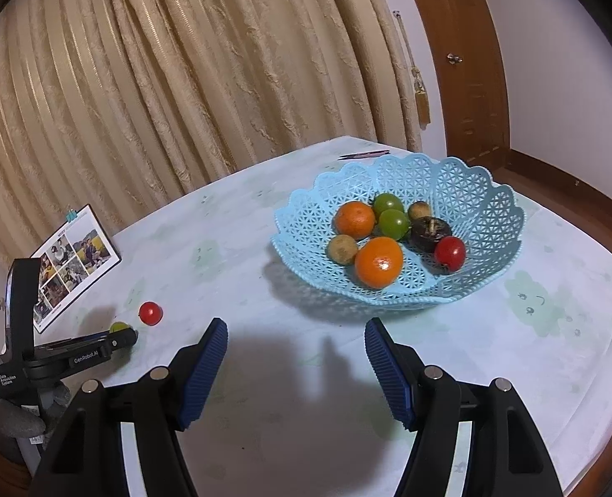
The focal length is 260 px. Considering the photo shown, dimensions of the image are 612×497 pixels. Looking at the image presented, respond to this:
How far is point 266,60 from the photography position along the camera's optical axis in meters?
0.679

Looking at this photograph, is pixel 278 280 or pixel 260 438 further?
pixel 278 280

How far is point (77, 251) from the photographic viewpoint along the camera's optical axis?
14.42 inches

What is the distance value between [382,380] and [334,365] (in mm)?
78

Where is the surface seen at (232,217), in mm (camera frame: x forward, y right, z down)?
(399, -119, -51)

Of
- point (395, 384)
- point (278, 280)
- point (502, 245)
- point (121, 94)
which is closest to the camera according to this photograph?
point (395, 384)

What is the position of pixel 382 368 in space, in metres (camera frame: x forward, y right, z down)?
(0.089, 0.030, 0.047)

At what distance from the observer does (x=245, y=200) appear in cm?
43.6

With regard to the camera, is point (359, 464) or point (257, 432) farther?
point (257, 432)

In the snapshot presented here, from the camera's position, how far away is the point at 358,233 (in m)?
0.241

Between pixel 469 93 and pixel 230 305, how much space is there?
6.403 feet

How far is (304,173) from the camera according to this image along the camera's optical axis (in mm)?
460

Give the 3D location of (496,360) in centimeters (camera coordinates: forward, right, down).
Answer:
(12.0, 12.6, 7.1)

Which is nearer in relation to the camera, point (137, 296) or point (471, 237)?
point (471, 237)

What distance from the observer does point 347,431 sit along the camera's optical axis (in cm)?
12.0

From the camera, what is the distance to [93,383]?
0.055 m

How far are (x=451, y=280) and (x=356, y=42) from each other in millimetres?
1067

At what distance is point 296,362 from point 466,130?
1.902 m

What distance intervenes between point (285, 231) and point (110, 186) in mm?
913

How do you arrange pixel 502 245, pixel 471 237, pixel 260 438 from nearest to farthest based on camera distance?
pixel 260 438 → pixel 502 245 → pixel 471 237

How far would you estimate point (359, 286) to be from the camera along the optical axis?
0.201m

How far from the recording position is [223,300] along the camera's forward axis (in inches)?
9.62

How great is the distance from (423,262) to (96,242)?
56.1cm
